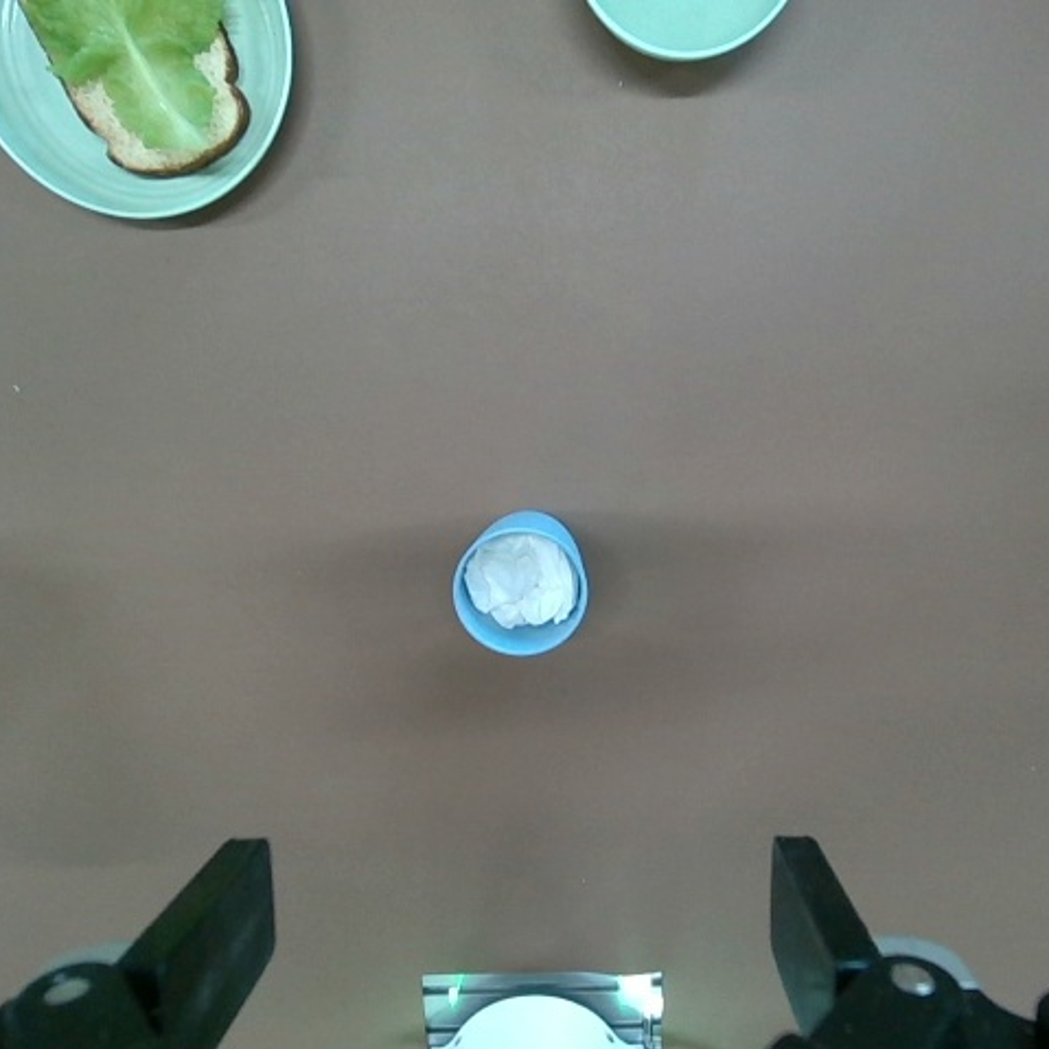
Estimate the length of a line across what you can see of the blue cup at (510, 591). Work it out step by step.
Actual size ~ 8.1 cm
Opposite edges: (459, 617), (580, 556)
Size in pixels = sqrt((580 - 459)**2 + (617 - 556)**2) = 136 px
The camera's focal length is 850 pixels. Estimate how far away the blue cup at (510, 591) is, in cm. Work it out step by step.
Distance = focal length * actual size / size in pixels = 850 * 8.1 / 136 = 50.6 cm
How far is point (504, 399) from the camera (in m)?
0.575
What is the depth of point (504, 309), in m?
0.561
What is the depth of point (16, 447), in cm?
58.2
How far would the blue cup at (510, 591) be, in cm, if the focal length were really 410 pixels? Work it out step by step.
Distance = focal length * actual size / size in pixels = 410 * 8.1 / 136 = 24.4 cm
